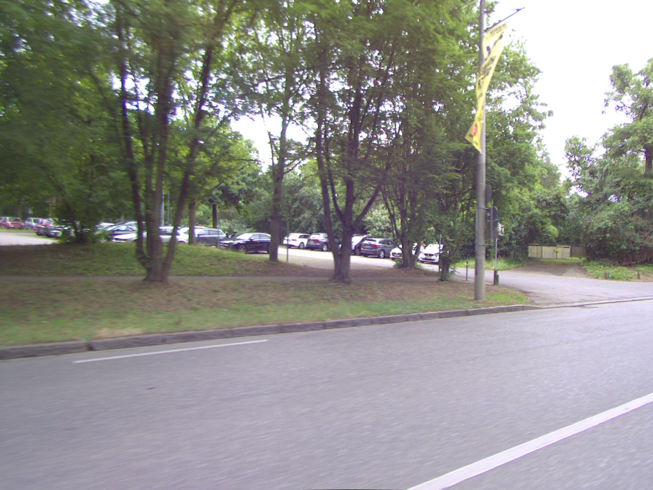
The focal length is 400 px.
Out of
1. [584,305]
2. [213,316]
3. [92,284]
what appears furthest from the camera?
[584,305]

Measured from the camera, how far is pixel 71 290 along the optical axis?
9.61m

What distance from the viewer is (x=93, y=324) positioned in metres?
7.44

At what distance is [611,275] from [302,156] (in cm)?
2189

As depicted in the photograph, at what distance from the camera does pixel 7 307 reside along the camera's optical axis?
8589mm

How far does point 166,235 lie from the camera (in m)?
10.8

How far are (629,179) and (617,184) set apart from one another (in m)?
0.89

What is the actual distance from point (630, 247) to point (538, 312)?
830 inches

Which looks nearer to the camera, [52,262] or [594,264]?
[52,262]

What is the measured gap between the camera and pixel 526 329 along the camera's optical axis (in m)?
7.59

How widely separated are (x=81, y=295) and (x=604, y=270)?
2582cm

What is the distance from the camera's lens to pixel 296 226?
44716 mm

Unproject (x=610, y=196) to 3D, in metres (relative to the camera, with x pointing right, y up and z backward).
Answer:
(19.57, 3.23, -26.39)

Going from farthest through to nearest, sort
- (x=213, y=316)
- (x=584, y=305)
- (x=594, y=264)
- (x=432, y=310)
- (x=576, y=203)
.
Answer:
1. (x=576, y=203)
2. (x=594, y=264)
3. (x=584, y=305)
4. (x=432, y=310)
5. (x=213, y=316)

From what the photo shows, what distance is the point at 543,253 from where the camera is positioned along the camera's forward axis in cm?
2885

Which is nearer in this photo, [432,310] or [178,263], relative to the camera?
[432,310]

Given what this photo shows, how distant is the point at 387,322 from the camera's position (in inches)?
338

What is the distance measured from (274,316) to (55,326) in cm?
373

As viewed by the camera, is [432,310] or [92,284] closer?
[432,310]

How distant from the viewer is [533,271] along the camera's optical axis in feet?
79.4

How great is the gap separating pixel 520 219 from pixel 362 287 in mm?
22191

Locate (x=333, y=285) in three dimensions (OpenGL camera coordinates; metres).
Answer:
(0.24, -1.20, -12.42)

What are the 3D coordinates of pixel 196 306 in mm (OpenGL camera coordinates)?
(-2955, -1363, -9468)
